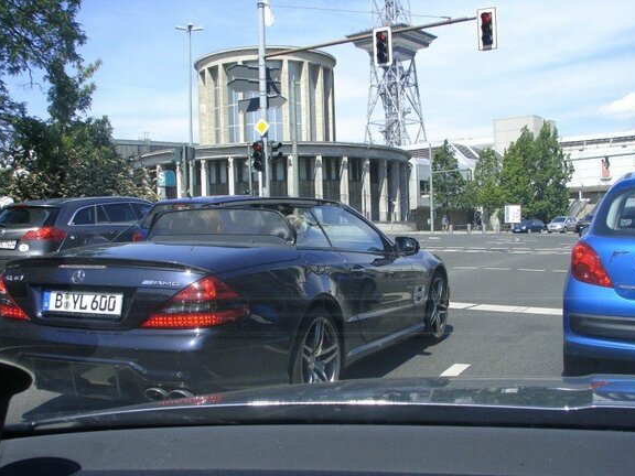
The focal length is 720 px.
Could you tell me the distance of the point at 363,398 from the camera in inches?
95.5

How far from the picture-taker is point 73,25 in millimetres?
17876

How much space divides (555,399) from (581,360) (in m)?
3.67

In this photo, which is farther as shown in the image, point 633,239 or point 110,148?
point 110,148

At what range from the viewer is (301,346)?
15.7 feet

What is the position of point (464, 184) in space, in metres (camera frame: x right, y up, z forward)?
(15.41, 5.60, 75.31)

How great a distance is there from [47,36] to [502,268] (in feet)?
40.7

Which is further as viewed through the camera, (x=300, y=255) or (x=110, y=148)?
(x=110, y=148)

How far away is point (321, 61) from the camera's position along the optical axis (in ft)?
211

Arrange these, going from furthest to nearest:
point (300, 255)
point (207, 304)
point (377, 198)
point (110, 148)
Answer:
1. point (377, 198)
2. point (110, 148)
3. point (300, 255)
4. point (207, 304)

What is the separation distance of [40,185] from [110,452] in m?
19.5

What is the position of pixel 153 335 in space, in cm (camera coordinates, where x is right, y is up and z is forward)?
(-95, -56, 415)

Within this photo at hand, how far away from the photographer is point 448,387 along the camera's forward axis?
2709 millimetres

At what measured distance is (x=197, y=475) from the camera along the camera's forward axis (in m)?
1.78

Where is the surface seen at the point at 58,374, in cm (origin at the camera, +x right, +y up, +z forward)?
(-156, -82, 433)

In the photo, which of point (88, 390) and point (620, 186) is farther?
point (620, 186)

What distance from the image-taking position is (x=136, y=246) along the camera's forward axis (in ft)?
16.1

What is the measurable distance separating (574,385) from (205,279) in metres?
2.27

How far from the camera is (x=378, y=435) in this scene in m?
2.01

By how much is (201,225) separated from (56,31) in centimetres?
1385

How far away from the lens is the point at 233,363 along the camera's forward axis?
4.19 metres

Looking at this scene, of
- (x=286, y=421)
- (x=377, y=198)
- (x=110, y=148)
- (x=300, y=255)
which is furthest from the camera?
(x=377, y=198)

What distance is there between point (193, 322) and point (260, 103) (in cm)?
1852
